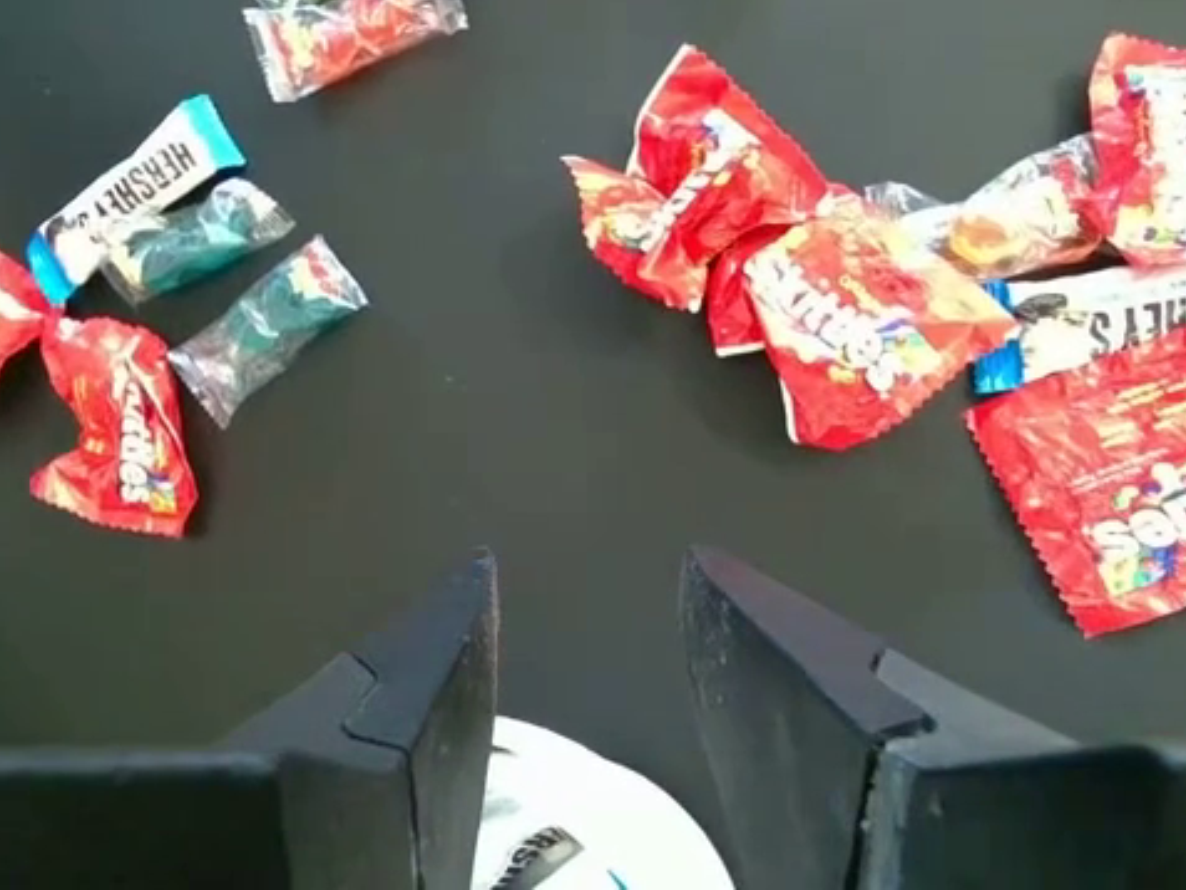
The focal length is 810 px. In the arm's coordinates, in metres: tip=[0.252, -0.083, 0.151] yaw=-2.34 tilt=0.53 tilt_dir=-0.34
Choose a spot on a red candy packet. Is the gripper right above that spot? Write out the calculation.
Red candy packet: pixel (1144, 443)
Where the gripper would land: (672, 554)
Error right in the image ≈ 0.133 m
Error up in the image ≈ 0.031 m
Image right, in the arm's axes = (cos(yaw), sin(yaw)) = (cos(-2.34), sin(-2.34)) = (-0.696, -0.718)
Image up, in the arm's axes = (-sin(yaw), cos(yaw)) = (0.718, -0.696)
Move = error right × image right + error up × image up = 0.133 × (-0.696, -0.718) + 0.031 × (0.718, -0.696) = (-0.070, -0.117) m
Target = tip + move = (0.252, -0.083) + (-0.070, -0.117) = (0.182, -0.200) m
Length of the move = √((-0.070)² + (-0.117)²) = 0.136 m
Lined up (within 0.02 m)? 0.136 ≥ 0.02, so no
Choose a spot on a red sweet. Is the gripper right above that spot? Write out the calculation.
Red sweet: pixel (118, 481)
Where the gripper would land: (672, 554)
Error right in the image ≈ -0.198 m
Error up in the image ≈ 0.026 m
Image right, in the arm's axes = (cos(yaw), sin(yaw)) = (cos(-2.34), sin(-2.34)) = (-0.696, -0.718)
Image up, in the arm's axes = (-sin(yaw), cos(yaw)) = (0.718, -0.696)
Move = error right × image right + error up × image up = -0.198 × (-0.696, -0.718) + 0.026 × (0.718, -0.696) = (0.156, 0.124) m
Target = tip + move = (0.252, -0.083) + (0.156, 0.124) = (0.408, 0.041) m
Length of the move = √(0.156² + 0.124²) = 0.199 m
Lined up (within 0.02 m)? 0.199 ≥ 0.02, so no
